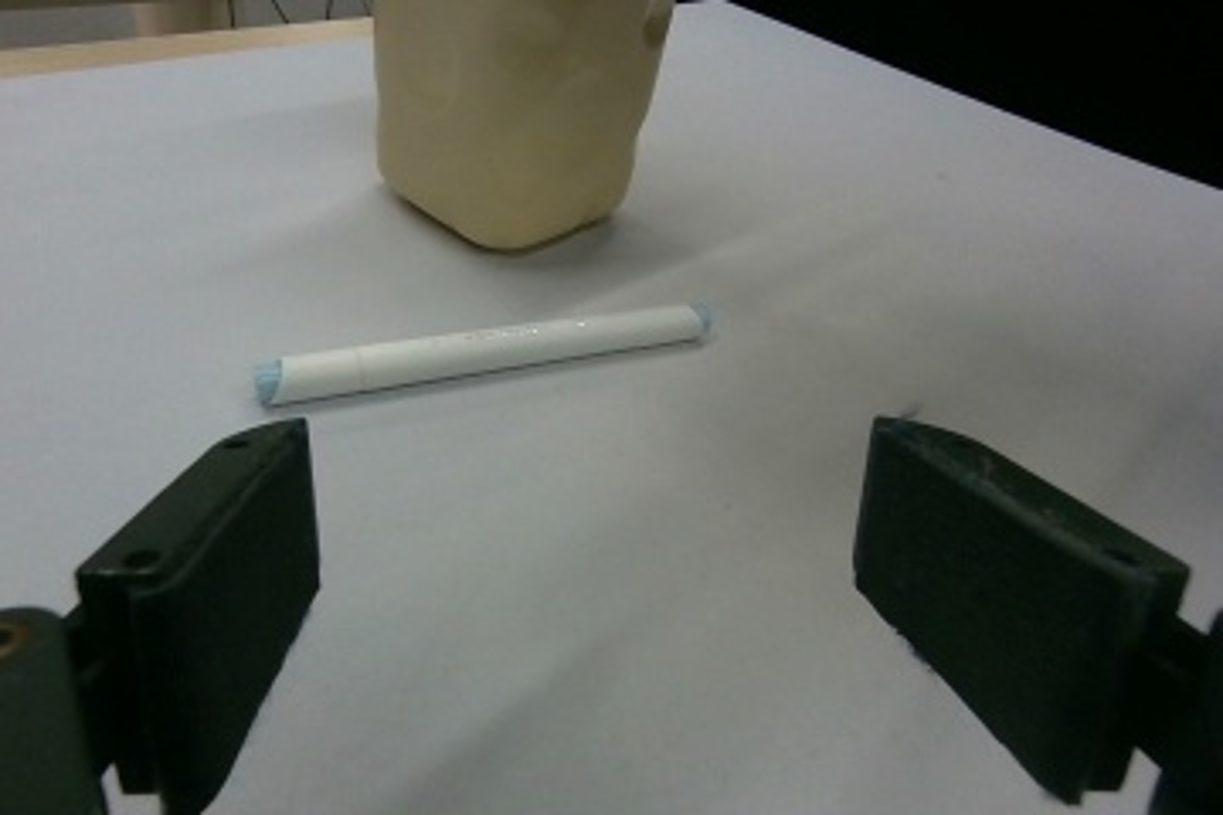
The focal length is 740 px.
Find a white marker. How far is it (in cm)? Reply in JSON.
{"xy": [321, 375], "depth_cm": 20.4}
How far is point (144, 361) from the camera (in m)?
0.213
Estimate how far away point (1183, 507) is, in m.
0.228
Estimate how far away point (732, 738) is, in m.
0.154
